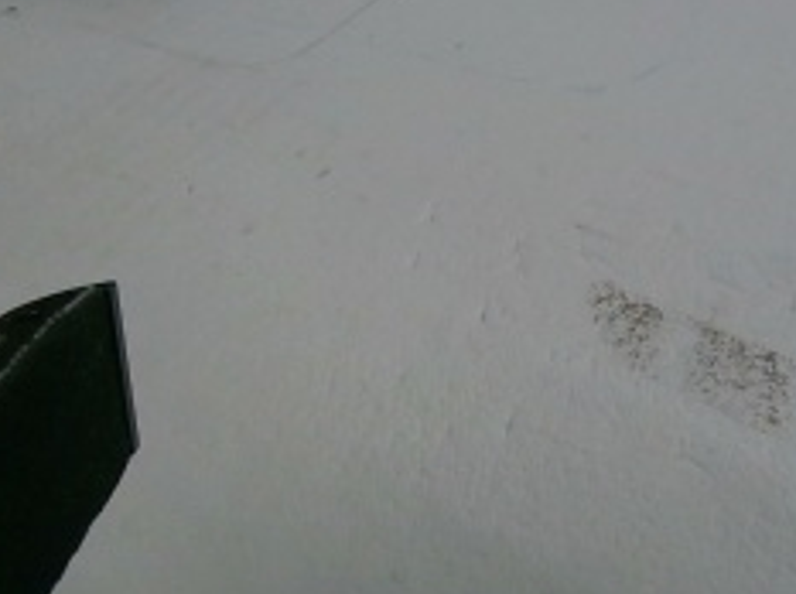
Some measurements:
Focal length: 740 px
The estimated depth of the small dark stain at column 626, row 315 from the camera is 189 mm.
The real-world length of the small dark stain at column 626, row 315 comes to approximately 23 mm.
